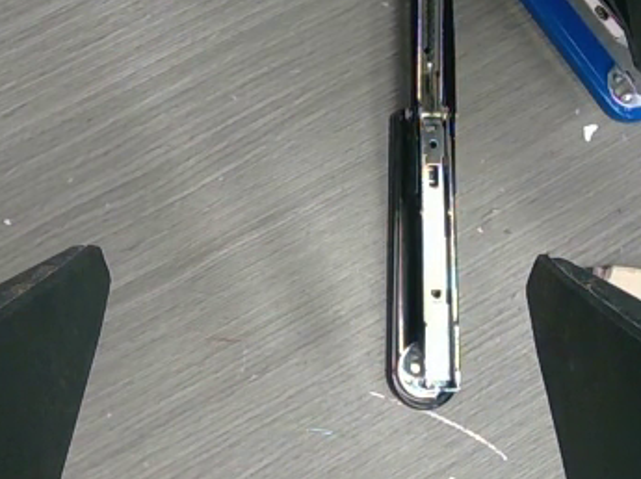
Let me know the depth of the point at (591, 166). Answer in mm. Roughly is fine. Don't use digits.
three hundred ninety-three millimetres
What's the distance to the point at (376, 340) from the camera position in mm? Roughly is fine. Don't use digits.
three hundred seventy-eight millimetres
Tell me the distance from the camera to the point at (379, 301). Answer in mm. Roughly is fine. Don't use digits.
three hundred seventy-nine millimetres
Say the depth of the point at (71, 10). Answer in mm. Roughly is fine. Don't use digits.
three hundred sixty-eight millimetres
